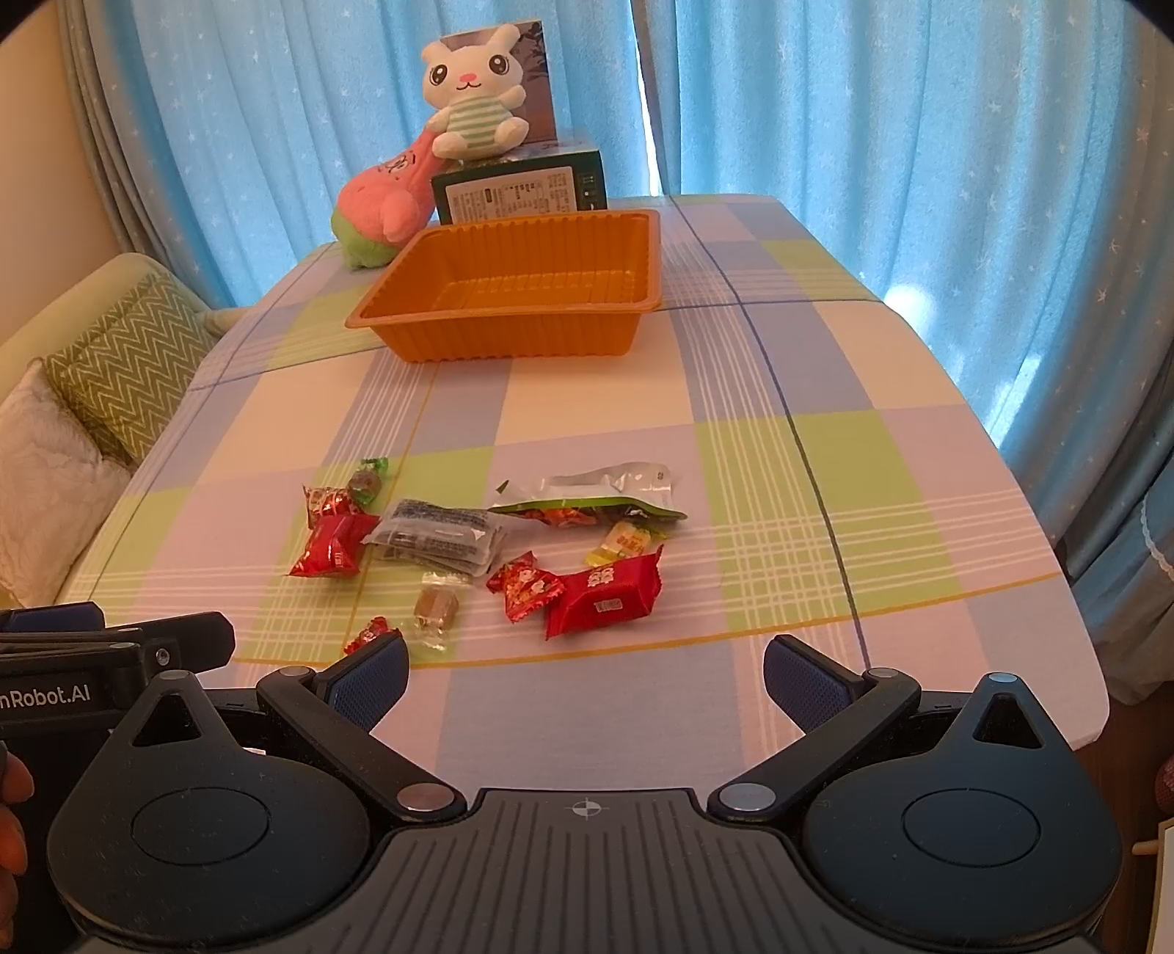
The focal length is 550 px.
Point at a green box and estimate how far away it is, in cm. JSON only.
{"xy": [540, 177], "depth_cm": 56.8}
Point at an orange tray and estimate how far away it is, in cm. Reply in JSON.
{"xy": [536, 286], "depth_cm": 56.7}
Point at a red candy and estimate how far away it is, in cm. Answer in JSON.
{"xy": [527, 588], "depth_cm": 29.3}
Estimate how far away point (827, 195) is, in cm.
78.0
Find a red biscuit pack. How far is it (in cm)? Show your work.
Position in the image: (621, 591)
Edges: (547, 612), (661, 579)
Span in the image = √((661 − 547)² + (612 − 579)²) = 119 px
Physical span ≈ 6.3 cm
Distance from the camera = focal length × physical span ÷ span in the image = 550 × 6.3 ÷ 119 = 29.1 cm
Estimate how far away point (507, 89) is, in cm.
52.3
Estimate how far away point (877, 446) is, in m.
0.363
